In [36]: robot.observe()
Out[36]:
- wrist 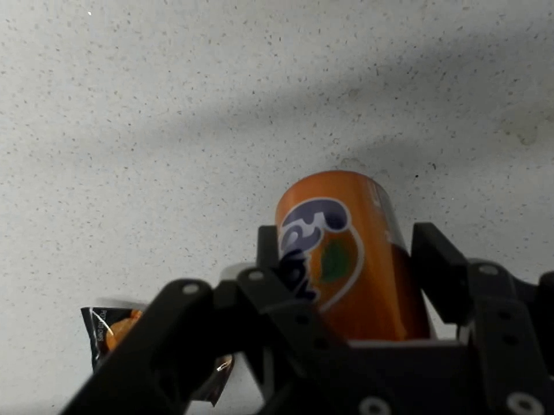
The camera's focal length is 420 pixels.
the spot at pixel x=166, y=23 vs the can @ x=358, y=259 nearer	The can @ x=358, y=259.
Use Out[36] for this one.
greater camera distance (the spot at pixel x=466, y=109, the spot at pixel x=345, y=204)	The spot at pixel x=466, y=109.
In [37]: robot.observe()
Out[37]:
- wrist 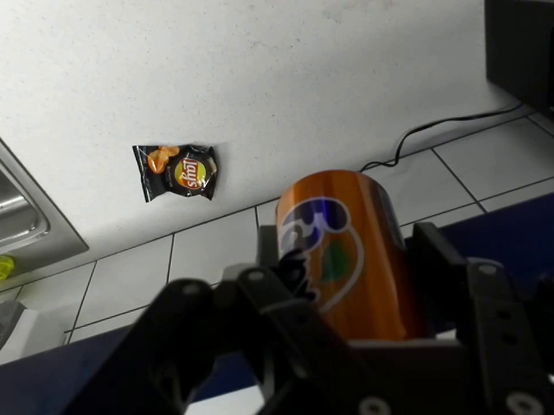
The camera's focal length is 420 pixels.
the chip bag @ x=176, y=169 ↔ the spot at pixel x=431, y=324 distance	75.4 cm.
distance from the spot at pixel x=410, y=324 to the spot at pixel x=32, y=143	87.1 cm.
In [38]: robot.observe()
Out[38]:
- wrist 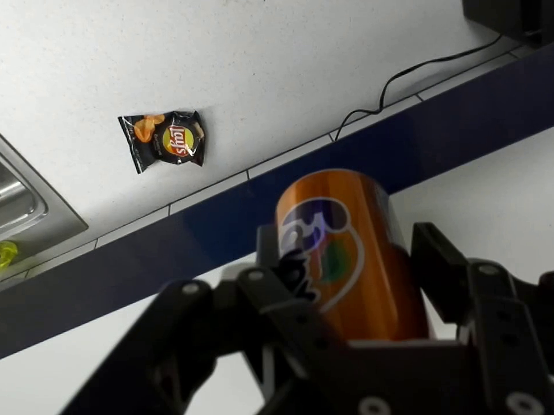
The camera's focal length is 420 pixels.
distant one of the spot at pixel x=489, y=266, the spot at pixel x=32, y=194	The spot at pixel x=32, y=194.
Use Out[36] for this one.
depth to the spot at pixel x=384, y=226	16.3 cm.
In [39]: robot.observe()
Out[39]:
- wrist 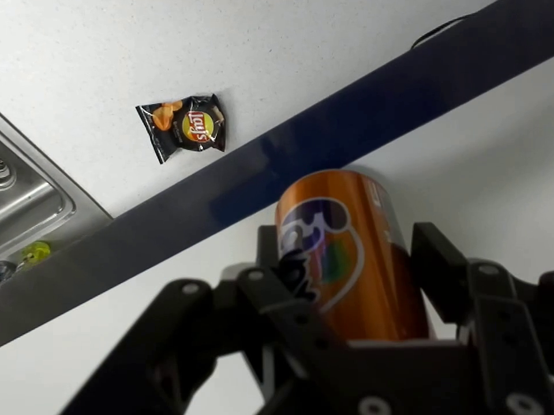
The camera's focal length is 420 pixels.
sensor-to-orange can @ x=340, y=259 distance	14.5 cm.
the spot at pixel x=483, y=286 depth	12.0 cm.
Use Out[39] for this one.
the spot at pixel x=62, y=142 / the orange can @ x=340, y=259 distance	86.2 cm.
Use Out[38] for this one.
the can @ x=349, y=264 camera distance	14.5 cm.
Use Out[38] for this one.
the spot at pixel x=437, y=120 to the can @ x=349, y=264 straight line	14.5 cm.
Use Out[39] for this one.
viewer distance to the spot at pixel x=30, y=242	98.2 cm.
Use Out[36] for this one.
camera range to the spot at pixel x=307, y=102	34.6 cm.
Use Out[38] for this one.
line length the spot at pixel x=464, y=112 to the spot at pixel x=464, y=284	15.3 cm.
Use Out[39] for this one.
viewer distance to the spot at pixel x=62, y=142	85.7 cm.
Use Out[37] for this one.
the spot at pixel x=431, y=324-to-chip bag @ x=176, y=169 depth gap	70.0 cm.
